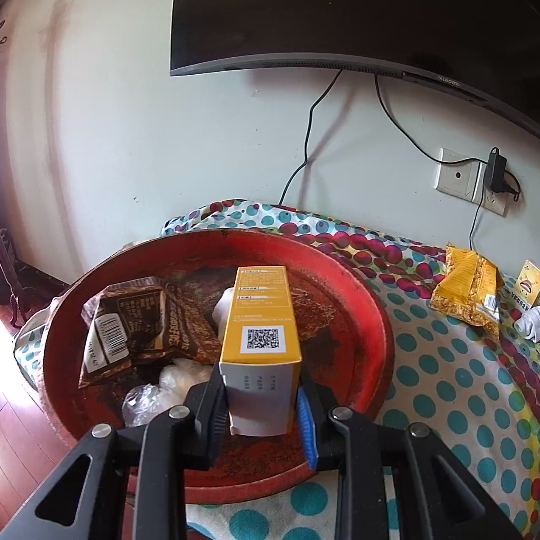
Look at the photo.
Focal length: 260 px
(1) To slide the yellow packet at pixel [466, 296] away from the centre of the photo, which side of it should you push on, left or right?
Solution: left
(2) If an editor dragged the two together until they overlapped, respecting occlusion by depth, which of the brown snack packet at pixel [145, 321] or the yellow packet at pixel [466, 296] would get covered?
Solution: the yellow packet
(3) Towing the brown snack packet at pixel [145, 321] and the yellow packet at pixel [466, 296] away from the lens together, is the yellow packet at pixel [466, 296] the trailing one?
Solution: no
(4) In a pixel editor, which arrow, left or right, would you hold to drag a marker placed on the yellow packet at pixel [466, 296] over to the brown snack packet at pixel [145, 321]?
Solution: left
